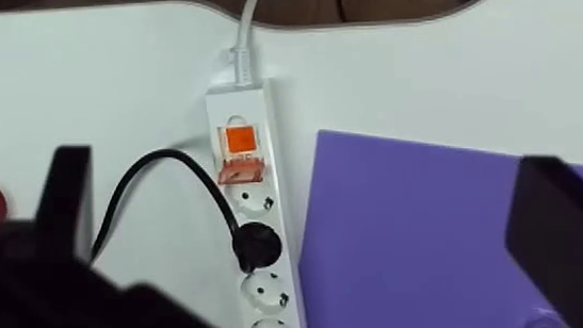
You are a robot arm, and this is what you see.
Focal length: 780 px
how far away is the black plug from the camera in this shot ~63.3 cm
